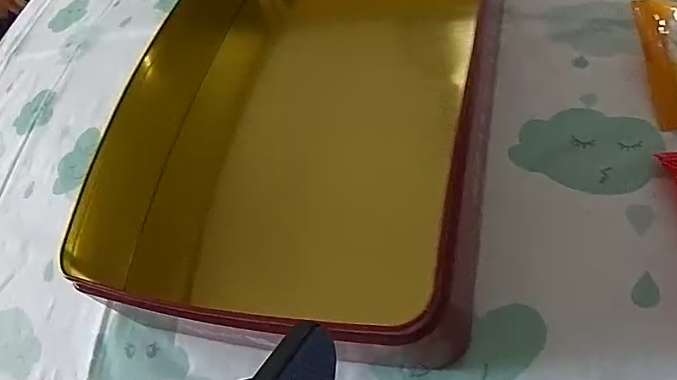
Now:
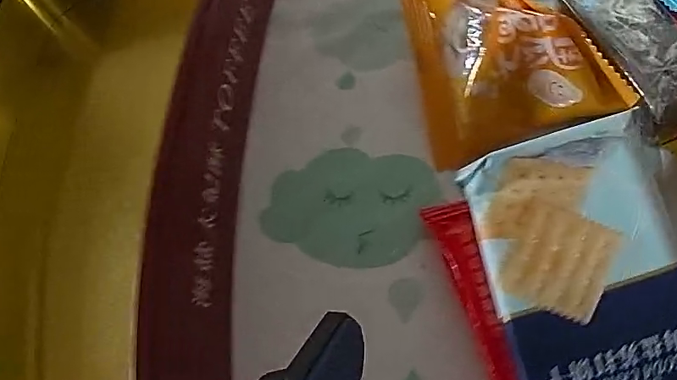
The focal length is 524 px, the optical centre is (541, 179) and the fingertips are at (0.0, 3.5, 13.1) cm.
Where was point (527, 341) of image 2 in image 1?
out of view
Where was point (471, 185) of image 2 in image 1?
out of view
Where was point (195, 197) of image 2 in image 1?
[481, 122]
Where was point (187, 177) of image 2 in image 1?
[479, 105]
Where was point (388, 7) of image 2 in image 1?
[606, 15]
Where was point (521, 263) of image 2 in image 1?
out of view
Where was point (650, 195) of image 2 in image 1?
out of view
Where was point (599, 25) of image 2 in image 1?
out of view
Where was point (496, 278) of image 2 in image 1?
out of view
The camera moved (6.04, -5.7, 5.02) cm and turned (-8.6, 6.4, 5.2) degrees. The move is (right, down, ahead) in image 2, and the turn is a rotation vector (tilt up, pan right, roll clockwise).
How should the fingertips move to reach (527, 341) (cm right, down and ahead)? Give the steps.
Match in image 1: out of view, so can't triangulate
Estimated depth ≈ 13.3 cm
Right of the camera ≈ -0.4 cm
Down from the camera ≈ 4.3 cm
Offset = (right, down, depth) − fingertips = (-0.4, 4.3, 13.3) − (0.0, 3.5, 13.1) = (-0.4, 0.8, 0.2) cm
Between the fingers? yes
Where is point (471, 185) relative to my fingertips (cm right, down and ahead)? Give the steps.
Match in image 1: out of view, so can't triangulate
Estimated depth ≈ 14.9 cm
Right of the camera = (x − centre x) × depth ÷ focal length = (471 − 541) × 14.9 ÷ 524 = -2.0 cm
Down from the camera = (y − centre y) × depth ÷ focal length = (185 − 179) × 14.9 ÷ 524 = 0.2 cm
Offset = (right, down, depth) − fingertips = (-2.0, 0.2, 14.9) − (0.0, 3.5, 13.1) = (-2.0, -3.3, 1.8) cm
Between the fingers? no
